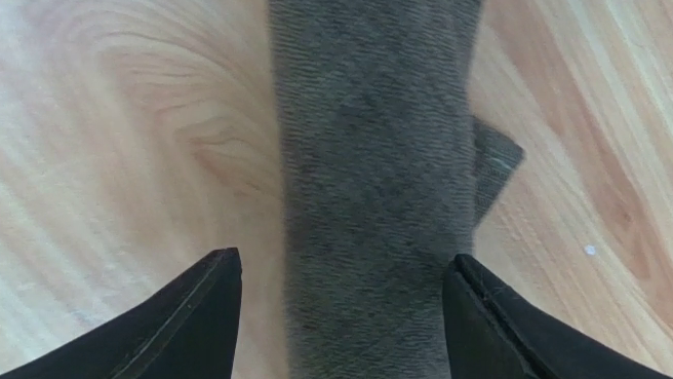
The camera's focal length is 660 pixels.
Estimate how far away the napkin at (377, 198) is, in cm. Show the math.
Physical size ≈ 4.7 cm
Edges: (283, 202), (477, 194)
Size in the image = sqrt((477 - 283)^2 + (202 - 194)^2) = 194 px
Distance from the camera = focal length * physical size / size in the image = 660 * 4.7 / 194 = 16.0 cm
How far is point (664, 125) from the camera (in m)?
0.21
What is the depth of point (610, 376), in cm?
7.8
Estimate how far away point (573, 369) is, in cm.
8.1
